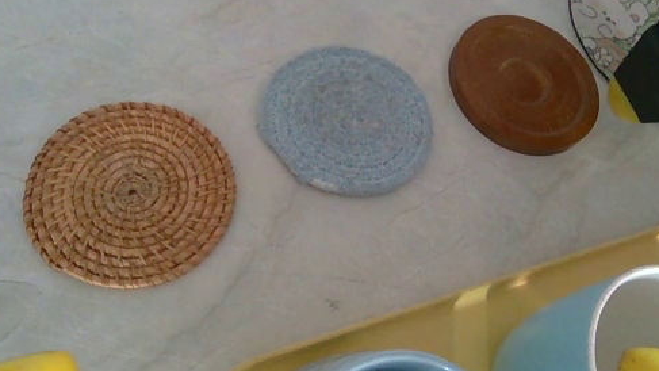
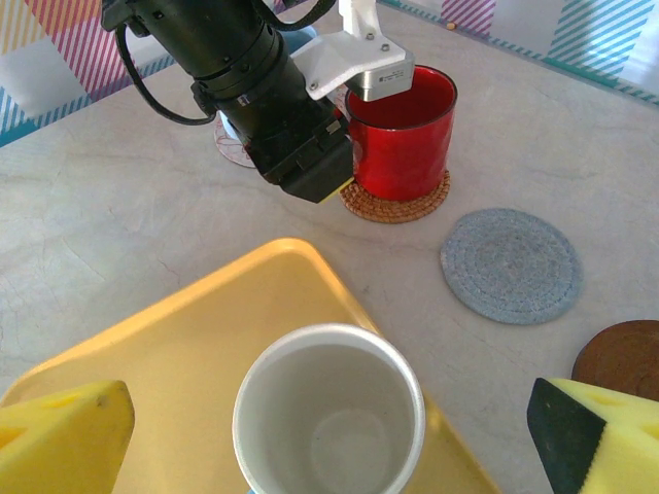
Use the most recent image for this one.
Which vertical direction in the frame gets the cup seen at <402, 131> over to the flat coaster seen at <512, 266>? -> down
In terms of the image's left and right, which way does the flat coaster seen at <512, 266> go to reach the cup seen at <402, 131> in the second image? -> left
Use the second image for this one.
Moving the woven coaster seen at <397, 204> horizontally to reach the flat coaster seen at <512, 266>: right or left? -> right
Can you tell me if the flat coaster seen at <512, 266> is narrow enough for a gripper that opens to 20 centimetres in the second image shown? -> yes
